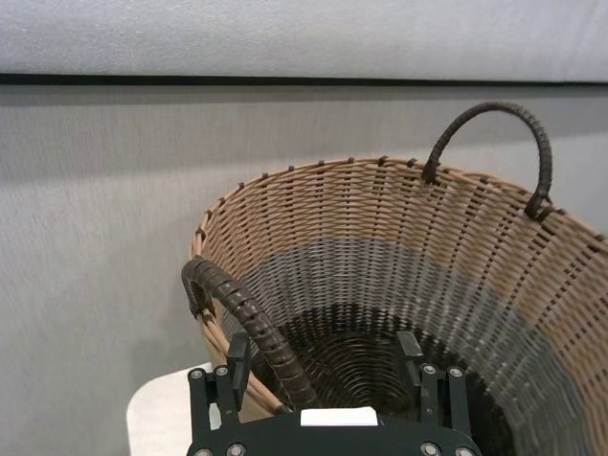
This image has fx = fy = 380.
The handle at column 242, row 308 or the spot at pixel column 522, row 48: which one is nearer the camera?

handle at column 242, row 308

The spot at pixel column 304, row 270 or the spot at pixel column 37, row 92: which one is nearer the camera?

spot at pixel column 37, row 92

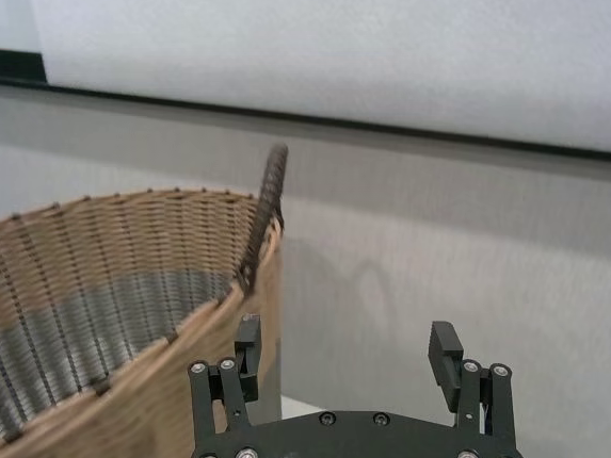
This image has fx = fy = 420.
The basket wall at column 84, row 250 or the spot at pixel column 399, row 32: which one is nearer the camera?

spot at pixel column 399, row 32

